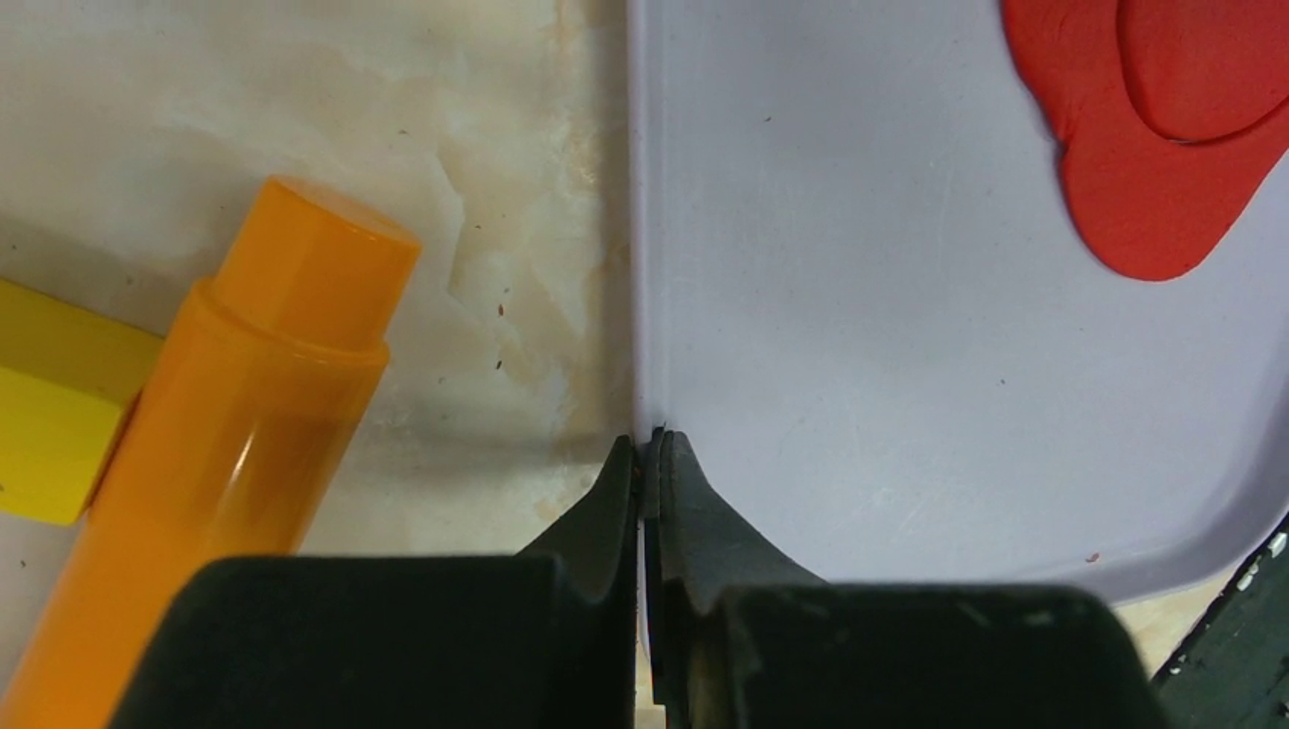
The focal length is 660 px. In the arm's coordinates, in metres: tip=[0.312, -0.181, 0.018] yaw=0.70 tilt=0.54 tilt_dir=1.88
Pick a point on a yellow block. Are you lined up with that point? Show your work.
Yellow block: at (78, 357)
Where the gripper would land: (650, 440)
Offset right in the image ≈ -0.096 m
Offset up in the image ≈ 0.035 m
Image right, in the arm's axes = (cos(yaw), sin(yaw)) = (cos(0.70), sin(0.70)) = (0.765, 0.644)
Image up, in the arm's axes = (-sin(yaw), cos(yaw)) = (-0.644, 0.765)
Move = offset right * image right + offset up * image up = -0.096 * (0.765, 0.644) + 0.035 * (-0.644, 0.765) = (-0.096, -0.035) m
Target = tip + move = (0.312, -0.181) + (-0.096, -0.035) = (0.216, -0.216) m
Distance to move = sqrt((-0.096)^2 + (-0.035)^2) = 0.102 m
Lined up (within 0.02 m)? 0.102 >= 0.02, so no
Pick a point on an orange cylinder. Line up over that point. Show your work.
Orange cylinder: at (275, 356)
Where the gripper would land: (650, 440)
Offset right in the image ≈ -0.065 m
Offset up in the image ≈ 0.036 m
Image right, in the arm's axes = (cos(yaw), sin(yaw)) = (cos(0.70), sin(0.70)) = (0.765, 0.644)
Image up, in the arm's axes = (-sin(yaw), cos(yaw)) = (-0.644, 0.765)
Move = offset right * image right + offset up * image up = -0.065 * (0.765, 0.644) + 0.036 * (-0.644, 0.765) = (-0.073, -0.014) m
Target = tip + move = (0.312, -0.181) + (-0.073, -0.014) = (0.239, -0.195) m
Distance to move = sqrt((-0.073)^2 + (-0.014)^2) = 0.074 m
Lined up to begin with (within 0.02 m)? 0.074 >= 0.02, so no
